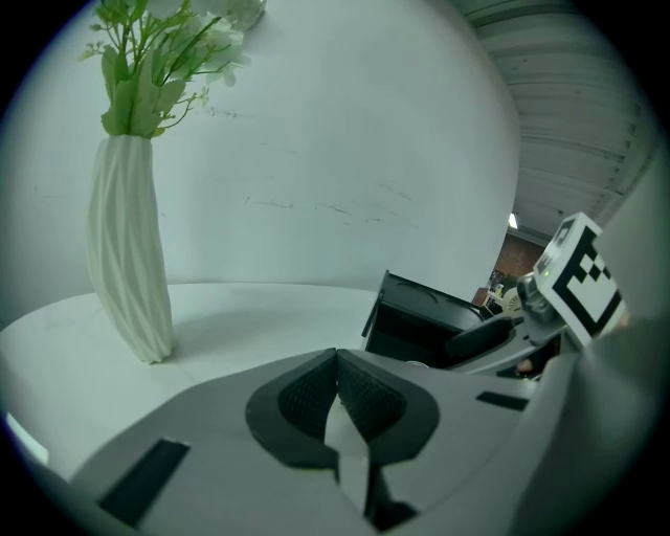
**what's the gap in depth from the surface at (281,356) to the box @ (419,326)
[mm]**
27 millimeters

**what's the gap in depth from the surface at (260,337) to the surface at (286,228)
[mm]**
106 millimeters

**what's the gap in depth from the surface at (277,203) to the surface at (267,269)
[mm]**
40 millimeters

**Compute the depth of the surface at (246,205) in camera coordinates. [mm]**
241 millimeters

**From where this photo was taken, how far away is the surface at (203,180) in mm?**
194 millimeters

